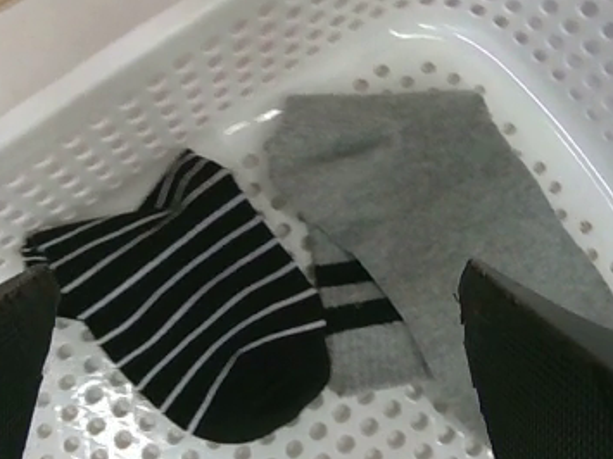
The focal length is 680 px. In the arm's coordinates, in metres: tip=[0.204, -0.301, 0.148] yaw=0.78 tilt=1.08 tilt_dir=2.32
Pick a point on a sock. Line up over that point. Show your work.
Sock: at (183, 285)
Spot straight below the gripper: (244, 301)
Gap right in the image ≈ -0.023 m
Gap up in the image ≈ 0.006 m
Image right, in the arm's axes = (cos(yaw), sin(yaw)) = (cos(0.78), sin(0.78)) = (0.711, 0.703)
Image up, in the arm's axes = (-sin(yaw), cos(yaw)) = (-0.703, 0.711)
Move = gap right × image right + gap up × image up = -0.023 × (0.711, 0.703) + 0.006 × (-0.703, 0.711) = (-0.021, -0.012) m
New position = tip + move = (0.204, -0.301) + (-0.021, -0.012) = (0.183, -0.313) m
Length of the move = √((-0.021)² + (-0.012)²) = 0.024 m
Lined up to begin with (within 0.02 m)? 0.024 ≥ 0.02, so no
